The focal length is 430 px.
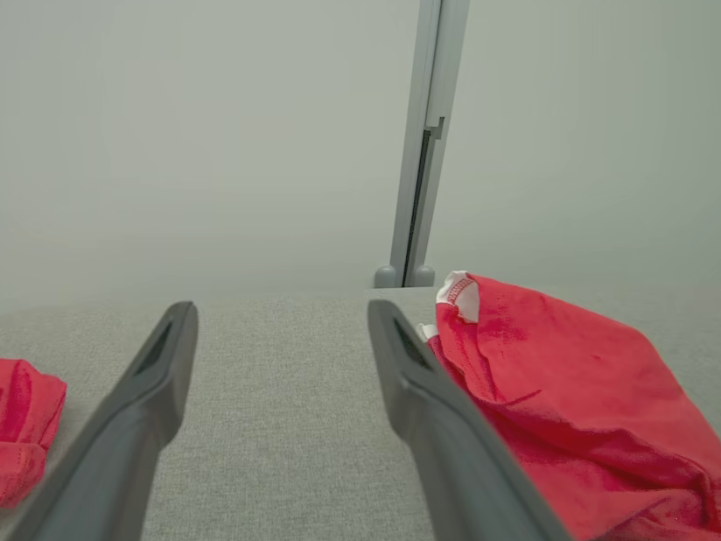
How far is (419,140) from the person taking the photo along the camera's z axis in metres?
0.74

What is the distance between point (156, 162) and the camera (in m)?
0.66

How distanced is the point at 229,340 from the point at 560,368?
252 mm

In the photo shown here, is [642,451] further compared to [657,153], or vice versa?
[657,153]

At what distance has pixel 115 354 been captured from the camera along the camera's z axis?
1.108 ft

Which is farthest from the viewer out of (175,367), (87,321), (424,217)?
(424,217)

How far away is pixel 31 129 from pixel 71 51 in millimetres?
140

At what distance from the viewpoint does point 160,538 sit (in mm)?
204

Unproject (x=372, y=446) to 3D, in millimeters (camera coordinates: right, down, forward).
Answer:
(7, 111, 271)

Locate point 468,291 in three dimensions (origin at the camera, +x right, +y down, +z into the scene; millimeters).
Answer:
(72, 15, 307)

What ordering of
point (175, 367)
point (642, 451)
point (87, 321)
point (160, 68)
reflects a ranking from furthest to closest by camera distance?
point (160, 68), point (87, 321), point (642, 451), point (175, 367)

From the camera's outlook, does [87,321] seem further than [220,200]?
No

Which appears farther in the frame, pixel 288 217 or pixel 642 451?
pixel 288 217

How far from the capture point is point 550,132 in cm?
76.5

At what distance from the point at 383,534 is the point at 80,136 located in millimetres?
698

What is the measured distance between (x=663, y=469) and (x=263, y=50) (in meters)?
0.65

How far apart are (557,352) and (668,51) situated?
27.59 inches

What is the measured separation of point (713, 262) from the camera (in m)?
0.95

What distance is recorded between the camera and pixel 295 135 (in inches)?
27.22

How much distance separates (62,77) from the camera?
582 mm

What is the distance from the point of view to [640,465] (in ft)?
0.71

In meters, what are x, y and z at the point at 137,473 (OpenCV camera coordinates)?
(-0.034, 0.031, 0.060)

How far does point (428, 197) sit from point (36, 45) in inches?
25.87
